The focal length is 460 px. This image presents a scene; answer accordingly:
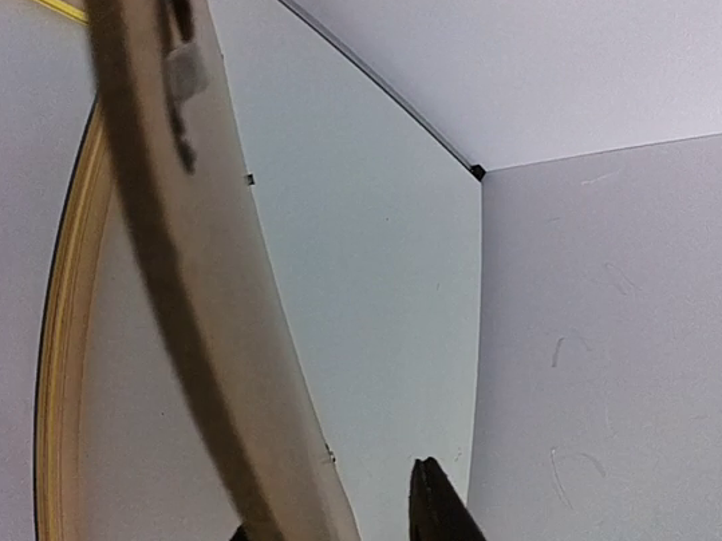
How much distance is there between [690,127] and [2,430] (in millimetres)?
803

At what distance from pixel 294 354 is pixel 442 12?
0.348 m

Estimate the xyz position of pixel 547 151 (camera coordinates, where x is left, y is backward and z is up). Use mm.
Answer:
(-291, -656, 182)

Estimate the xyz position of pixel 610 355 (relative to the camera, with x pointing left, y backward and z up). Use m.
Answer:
(-0.347, -0.567, -0.123)

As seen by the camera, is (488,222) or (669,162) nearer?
(669,162)

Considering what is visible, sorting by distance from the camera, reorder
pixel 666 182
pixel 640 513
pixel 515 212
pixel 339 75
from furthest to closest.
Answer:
pixel 515 212 > pixel 666 182 > pixel 640 513 > pixel 339 75

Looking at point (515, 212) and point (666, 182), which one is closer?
point (666, 182)

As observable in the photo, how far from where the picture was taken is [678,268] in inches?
21.02

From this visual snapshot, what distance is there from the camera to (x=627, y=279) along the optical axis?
0.576 meters

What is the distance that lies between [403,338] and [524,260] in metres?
0.296

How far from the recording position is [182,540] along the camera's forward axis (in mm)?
248

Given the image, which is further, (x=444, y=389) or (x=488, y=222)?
(x=488, y=222)

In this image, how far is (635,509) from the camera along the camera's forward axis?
486 millimetres

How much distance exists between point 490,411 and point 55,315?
60.0cm

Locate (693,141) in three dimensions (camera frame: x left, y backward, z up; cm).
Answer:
(-50.9, -55.1, 19.0)

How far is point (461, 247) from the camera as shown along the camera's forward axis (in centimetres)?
62.6

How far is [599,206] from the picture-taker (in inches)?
24.55

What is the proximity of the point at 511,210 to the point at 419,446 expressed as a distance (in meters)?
0.405

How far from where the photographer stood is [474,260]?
0.660m

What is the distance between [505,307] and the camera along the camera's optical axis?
2.218 feet

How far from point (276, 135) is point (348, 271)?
13.8 centimetres

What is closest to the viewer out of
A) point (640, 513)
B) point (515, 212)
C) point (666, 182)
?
point (640, 513)

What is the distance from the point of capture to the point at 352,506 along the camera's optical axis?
0.392 metres
